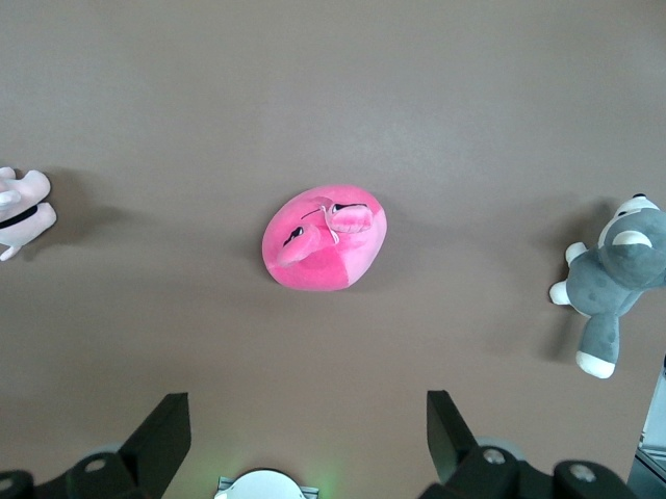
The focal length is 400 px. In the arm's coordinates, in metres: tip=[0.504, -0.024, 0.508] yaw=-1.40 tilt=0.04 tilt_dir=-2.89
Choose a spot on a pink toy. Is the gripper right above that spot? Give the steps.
Pink toy: at (325, 236)
Where the gripper would land: (323, 252)
Offset right in the image: about 0.003 m
Offset up in the image: about 0.023 m
Image right, in the arm's axes = (cos(yaw), sin(yaw)) = (cos(-1.40), sin(-1.40)) = (0.170, -0.985)
Image up, in the arm's axes = (-sin(yaw), cos(yaw)) = (0.985, 0.170)
Move = offset right * image right + offset up * image up = 0.003 * (0.170, -0.985) + 0.023 * (0.985, 0.170) = (0.023, 0.001) m
Goal = tip + move = (0.504, -0.024) + (0.023, 0.001) = (0.527, -0.023) m
Distance to move = sqrt(0.023^2 + 0.001^2) = 0.023 m
Lined up (within 0.02 m)? 0.023 >= 0.02, so no
